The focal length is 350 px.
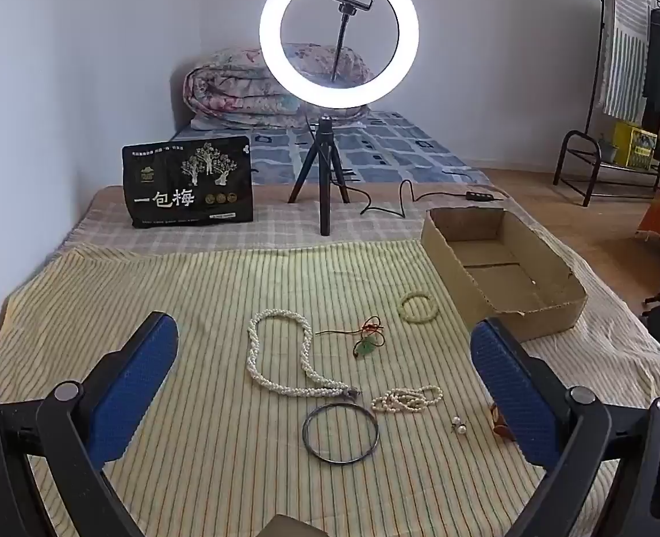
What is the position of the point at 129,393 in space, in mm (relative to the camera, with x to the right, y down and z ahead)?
(-51, 34, 78)

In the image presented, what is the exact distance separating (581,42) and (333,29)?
1.681 metres

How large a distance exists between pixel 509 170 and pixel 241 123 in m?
1.684

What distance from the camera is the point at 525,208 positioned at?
1539 mm

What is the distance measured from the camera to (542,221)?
4.730 feet

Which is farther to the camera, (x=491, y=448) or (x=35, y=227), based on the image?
(x=35, y=227)

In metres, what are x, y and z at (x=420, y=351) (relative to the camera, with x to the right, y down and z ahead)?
(0.103, 0.098, 0.393)

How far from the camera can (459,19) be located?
1.465 meters

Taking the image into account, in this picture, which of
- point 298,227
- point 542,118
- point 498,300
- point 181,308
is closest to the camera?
point 181,308

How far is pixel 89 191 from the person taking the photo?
2.000 ft

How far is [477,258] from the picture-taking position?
21.52 inches

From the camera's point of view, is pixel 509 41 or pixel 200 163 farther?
pixel 509 41

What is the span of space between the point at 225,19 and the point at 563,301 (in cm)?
177.9

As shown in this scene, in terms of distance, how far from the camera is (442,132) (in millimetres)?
1849

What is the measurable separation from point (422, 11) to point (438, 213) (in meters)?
1.530

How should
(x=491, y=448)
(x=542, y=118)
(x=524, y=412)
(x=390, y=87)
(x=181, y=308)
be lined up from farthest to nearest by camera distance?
(x=542, y=118)
(x=390, y=87)
(x=181, y=308)
(x=491, y=448)
(x=524, y=412)

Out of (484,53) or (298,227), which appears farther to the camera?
(484,53)

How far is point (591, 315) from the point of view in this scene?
43.9cm

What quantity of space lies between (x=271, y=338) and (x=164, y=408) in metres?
0.149

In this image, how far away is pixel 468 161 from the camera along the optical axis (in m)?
1.973

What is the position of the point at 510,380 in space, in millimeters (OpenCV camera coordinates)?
(49, 32, 85)

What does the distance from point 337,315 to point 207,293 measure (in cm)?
17.4

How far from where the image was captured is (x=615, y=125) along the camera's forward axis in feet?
5.382
